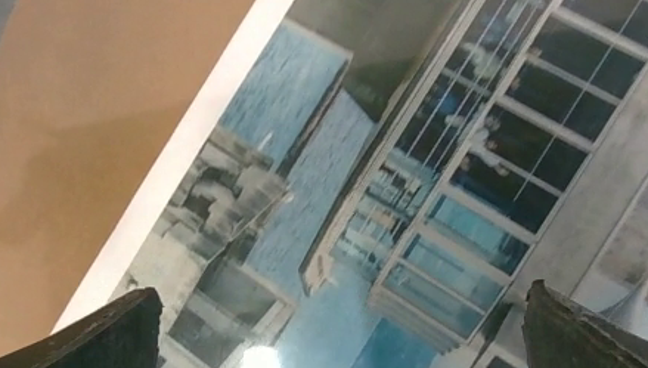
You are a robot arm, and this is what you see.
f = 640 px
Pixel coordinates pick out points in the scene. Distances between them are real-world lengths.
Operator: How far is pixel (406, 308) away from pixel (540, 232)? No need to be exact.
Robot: 5 centimetres
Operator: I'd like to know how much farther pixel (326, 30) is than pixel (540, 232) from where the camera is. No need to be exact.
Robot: 4 centimetres
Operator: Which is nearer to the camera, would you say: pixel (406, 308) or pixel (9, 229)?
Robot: pixel (406, 308)
